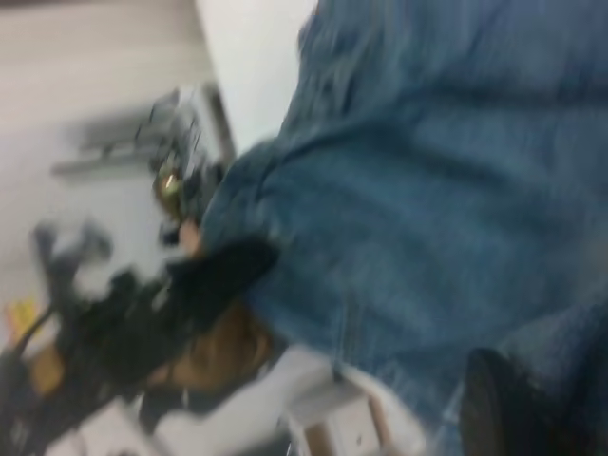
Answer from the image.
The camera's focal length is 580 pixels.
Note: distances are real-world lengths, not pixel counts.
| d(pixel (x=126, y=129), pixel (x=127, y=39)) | 1.29 meters |
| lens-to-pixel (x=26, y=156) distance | 2.08 meters |
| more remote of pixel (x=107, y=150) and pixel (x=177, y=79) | Pixel (x=107, y=150) |
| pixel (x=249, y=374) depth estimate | 2.09 meters |
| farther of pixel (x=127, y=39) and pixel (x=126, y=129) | Pixel (x=126, y=129) |
